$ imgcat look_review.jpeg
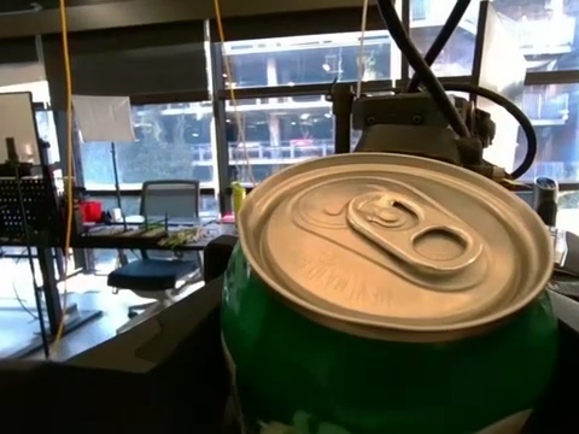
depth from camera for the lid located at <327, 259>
Approx. 0.07 m

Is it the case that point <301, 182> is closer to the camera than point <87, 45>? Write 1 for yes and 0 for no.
1

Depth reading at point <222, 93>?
Approx. 3.34 m

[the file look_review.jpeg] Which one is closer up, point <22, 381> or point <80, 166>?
Point <22, 381>

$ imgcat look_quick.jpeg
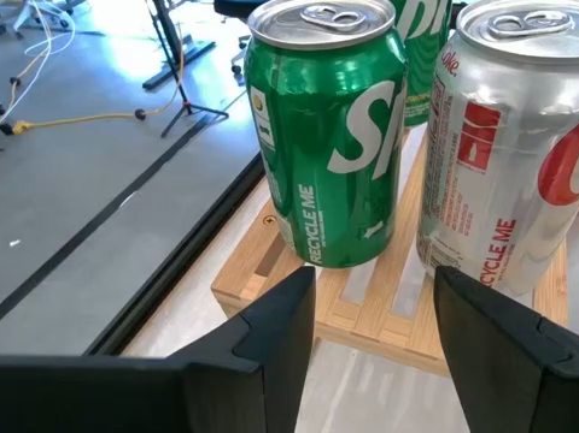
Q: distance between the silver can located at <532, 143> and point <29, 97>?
Approx. 3.55 m

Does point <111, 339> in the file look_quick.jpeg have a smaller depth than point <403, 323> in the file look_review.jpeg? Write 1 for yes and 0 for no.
0

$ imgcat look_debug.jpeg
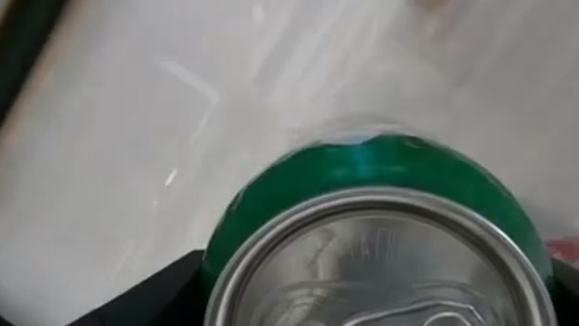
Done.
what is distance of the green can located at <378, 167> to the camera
Approx. 0.08 m

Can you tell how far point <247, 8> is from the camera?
Approx. 0.28 m

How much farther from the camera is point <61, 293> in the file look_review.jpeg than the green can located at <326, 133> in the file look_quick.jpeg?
2.72 m

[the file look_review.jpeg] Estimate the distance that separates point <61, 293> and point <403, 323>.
Approx. 3.29 m

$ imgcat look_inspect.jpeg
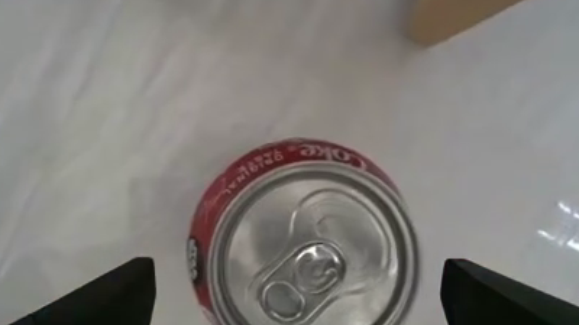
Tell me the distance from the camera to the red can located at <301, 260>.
Approx. 0.12 m

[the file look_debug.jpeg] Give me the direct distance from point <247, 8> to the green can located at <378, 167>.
Approx. 0.22 m

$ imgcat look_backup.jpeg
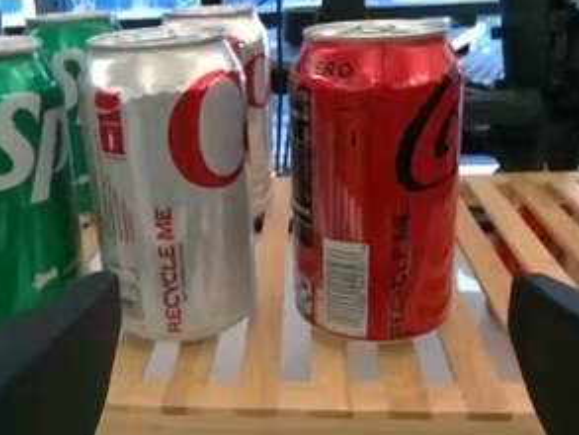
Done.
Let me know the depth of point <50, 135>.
Approx. 0.24 m

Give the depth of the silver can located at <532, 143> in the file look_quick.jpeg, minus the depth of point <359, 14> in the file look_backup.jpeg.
-0.60 m

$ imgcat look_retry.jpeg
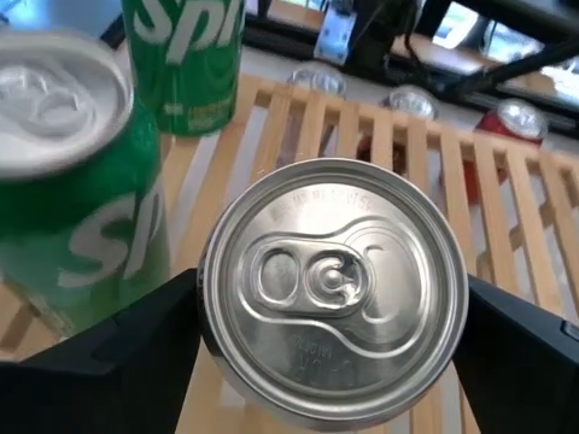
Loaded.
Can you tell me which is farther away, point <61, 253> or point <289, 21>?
Point <289, 21>

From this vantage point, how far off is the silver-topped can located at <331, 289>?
Approx. 0.08 m

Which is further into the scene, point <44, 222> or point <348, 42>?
Point <348, 42>

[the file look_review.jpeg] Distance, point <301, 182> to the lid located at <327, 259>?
Approx. 0.02 m

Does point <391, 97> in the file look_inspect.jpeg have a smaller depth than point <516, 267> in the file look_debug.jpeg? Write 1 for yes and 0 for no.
0

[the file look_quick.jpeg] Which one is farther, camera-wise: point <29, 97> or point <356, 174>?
Point <29, 97>

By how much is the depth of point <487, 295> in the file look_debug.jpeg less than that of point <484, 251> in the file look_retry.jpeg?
0.20 m

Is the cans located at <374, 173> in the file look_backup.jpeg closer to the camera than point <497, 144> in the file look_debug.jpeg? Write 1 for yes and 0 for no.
1

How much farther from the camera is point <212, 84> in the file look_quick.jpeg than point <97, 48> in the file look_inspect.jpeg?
2.49 m

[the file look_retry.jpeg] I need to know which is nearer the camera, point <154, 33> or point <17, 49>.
Point <17, 49>

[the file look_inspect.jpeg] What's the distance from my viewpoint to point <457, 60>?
Approx. 0.28 m

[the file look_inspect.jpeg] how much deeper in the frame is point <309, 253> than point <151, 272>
Approx. 0.02 m

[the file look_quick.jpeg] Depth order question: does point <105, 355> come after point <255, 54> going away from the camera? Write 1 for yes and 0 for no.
1

